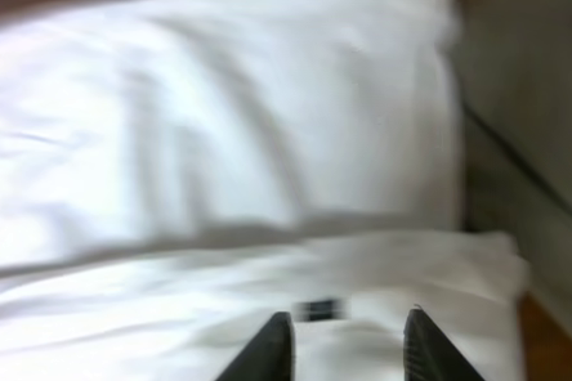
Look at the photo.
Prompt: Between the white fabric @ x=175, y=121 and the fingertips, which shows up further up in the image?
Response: the white fabric @ x=175, y=121

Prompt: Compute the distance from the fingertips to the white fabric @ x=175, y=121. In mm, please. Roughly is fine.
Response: 166 mm

